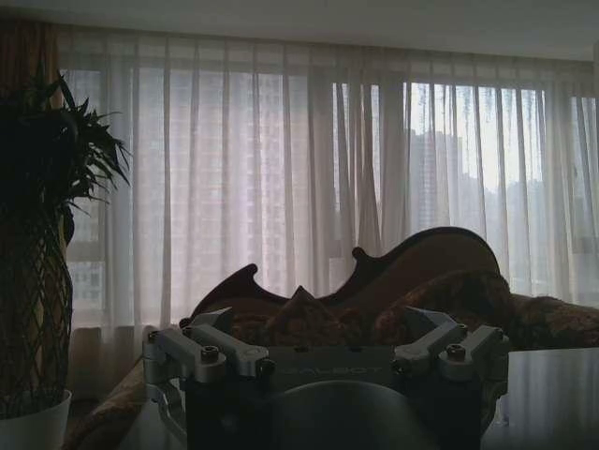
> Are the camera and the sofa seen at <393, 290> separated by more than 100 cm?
Yes.
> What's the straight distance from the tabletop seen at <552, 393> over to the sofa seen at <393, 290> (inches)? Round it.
My estimate is 53 in.
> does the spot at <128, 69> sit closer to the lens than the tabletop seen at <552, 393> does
No.
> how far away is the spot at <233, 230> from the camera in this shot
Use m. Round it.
Around 2.38 m.
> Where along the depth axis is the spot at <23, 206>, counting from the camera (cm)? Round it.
The depth is 151 cm.
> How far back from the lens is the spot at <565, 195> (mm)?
2742 mm.
